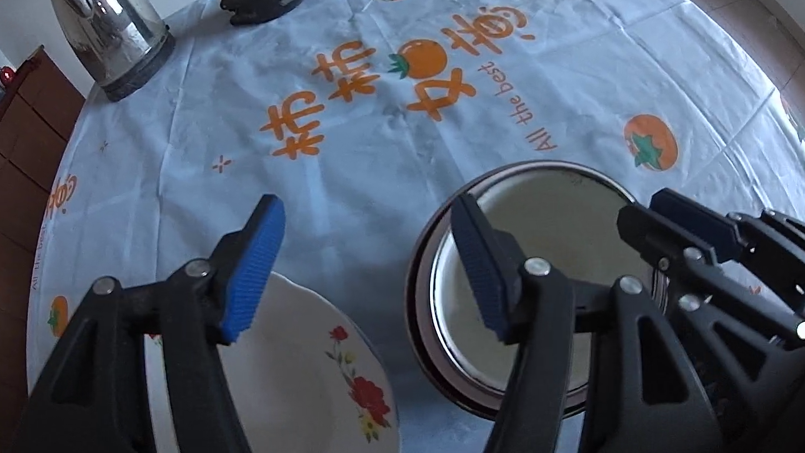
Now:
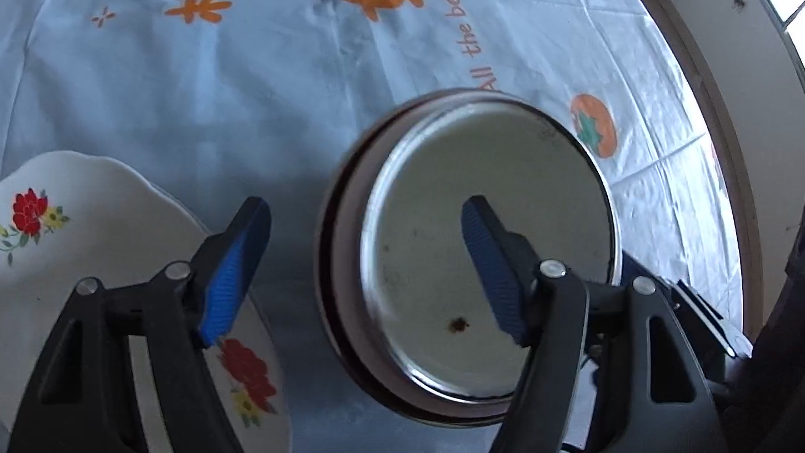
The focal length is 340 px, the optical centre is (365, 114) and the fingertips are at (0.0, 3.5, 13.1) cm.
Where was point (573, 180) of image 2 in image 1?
[611, 213]
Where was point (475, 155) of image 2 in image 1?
[522, 215]
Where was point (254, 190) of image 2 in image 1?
[369, 277]
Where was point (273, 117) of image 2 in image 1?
[375, 220]
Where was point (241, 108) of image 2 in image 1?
[350, 217]
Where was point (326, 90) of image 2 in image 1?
[413, 190]
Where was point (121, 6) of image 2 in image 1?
[234, 153]
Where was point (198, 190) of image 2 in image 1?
[327, 283]
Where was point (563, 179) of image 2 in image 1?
[603, 215]
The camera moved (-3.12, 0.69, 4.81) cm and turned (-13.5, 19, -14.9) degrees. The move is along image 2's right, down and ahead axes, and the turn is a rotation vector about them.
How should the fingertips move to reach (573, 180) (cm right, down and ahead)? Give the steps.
Same point in image 1: (611, 213)
Lens distortion: too large to triangulate
Depth ≈ 12.3 cm
Right of the camera ≈ 8.8 cm
Down from the camera ≈ 2.8 cm
Offset = (right, down, depth) - fingertips = (8.8, 2.8, 12.3) - (0.0, 3.5, 13.1) = (8.8, -0.7, -0.8) cm
Is that point where the fingertips would close? no
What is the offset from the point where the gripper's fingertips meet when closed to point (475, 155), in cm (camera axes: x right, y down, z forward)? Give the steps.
Same point in image 1: (522, 215)
Lens distortion: too large to triangulate
Depth ≈ 13.2 cm
Right of the camera ≈ 4.4 cm
Down from the camera ≈ 1.7 cm
Offset = (right, down, depth) - fingertips = (4.4, 1.7, 13.2) - (0.0, 3.5, 13.1) = (4.4, -1.8, 0.1) cm
Is that point where the fingertips would close? maybe
